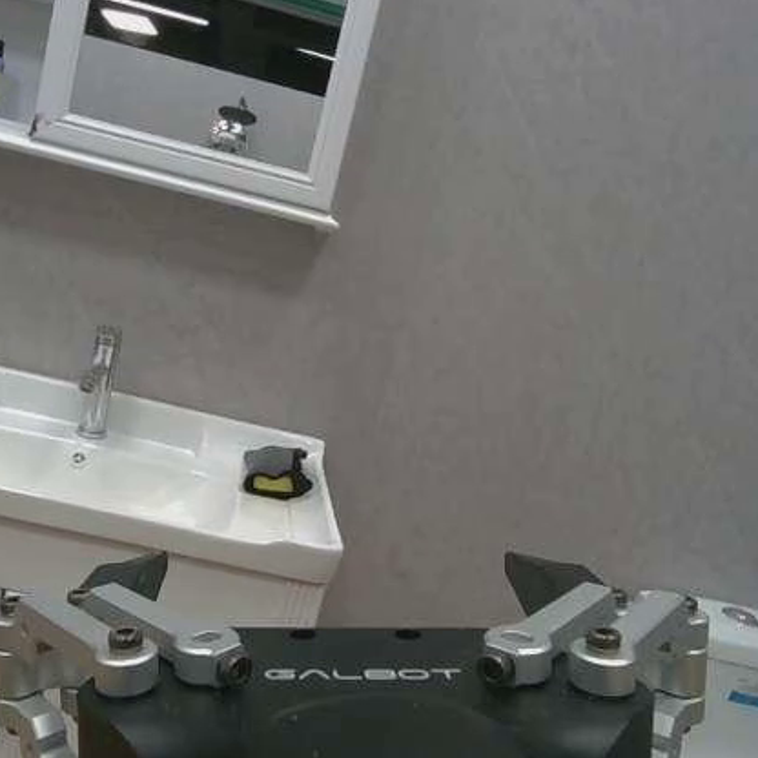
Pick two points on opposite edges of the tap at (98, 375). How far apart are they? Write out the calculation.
Physical span ~ 19.5 cm
Edges: (88, 438), (106, 327)
Span in the image = sqrt((106 - 88)**2 + (438 - 327)**2) = 112 px
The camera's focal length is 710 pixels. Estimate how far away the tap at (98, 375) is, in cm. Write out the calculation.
Depth = focal length * physical span / span in the image = 710 * 19.5 / 112 = 123.6 cm
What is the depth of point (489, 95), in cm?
121.3
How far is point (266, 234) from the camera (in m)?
1.24
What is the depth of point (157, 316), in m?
1.26
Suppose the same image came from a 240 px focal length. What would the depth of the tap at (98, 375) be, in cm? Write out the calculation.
Depth = focal length * physical span / span in the image = 240 * 19.5 / 112 = 41.8 cm
